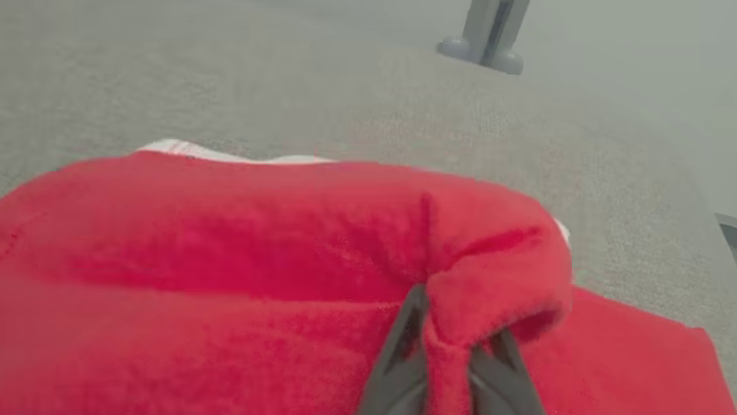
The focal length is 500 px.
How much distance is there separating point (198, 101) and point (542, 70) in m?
0.482

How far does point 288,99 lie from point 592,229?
0.183 metres

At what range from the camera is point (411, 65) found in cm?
35.5

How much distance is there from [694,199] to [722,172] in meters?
0.468

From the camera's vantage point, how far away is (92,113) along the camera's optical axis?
255 mm

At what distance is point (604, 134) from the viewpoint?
1.110 feet

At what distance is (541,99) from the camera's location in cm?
36.0

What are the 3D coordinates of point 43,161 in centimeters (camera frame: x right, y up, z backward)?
(-13.4, 1.8, -22.8)

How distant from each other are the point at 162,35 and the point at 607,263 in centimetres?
28.5

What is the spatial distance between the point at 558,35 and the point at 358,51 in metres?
0.348

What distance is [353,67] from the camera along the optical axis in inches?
13.25

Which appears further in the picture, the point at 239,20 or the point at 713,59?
the point at 713,59

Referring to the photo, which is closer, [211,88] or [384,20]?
[211,88]

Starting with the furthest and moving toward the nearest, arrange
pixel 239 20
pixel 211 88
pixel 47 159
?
pixel 239 20, pixel 211 88, pixel 47 159

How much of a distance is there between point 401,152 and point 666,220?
6.39 inches

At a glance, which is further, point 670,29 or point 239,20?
point 670,29

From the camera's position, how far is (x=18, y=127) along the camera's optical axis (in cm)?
24.0

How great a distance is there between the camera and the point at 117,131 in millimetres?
248

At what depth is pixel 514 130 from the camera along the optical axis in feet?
1.041

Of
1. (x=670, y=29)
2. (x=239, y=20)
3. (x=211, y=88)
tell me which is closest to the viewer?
(x=211, y=88)

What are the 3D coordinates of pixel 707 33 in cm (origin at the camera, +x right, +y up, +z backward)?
(39.3, 20.5, -54.4)

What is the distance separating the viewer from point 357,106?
0.302m

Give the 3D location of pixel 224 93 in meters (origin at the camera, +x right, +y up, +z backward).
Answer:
(-0.076, 0.060, -0.287)
